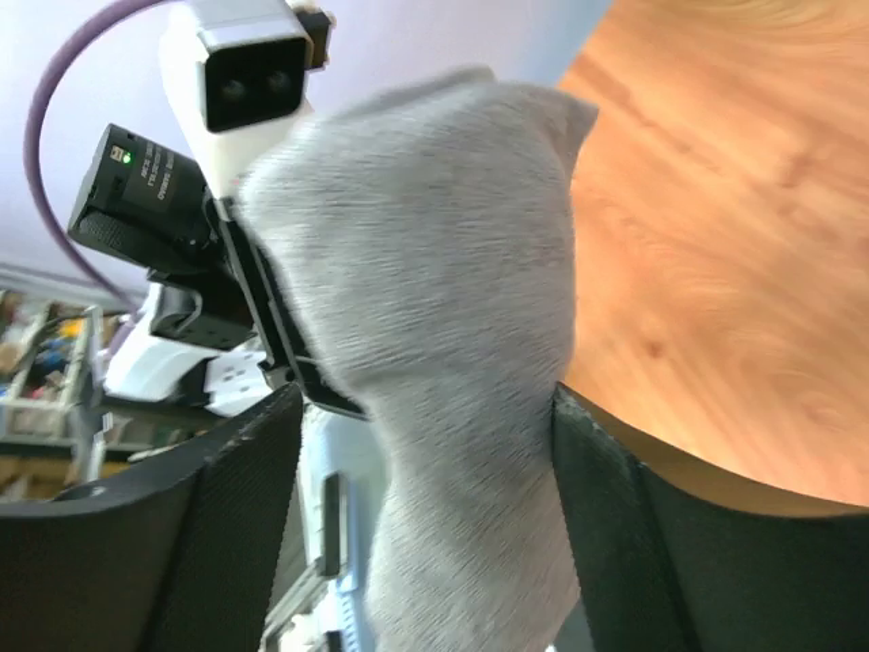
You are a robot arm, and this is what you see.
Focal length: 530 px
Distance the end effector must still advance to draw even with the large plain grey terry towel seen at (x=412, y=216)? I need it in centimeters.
2.2 centimeters

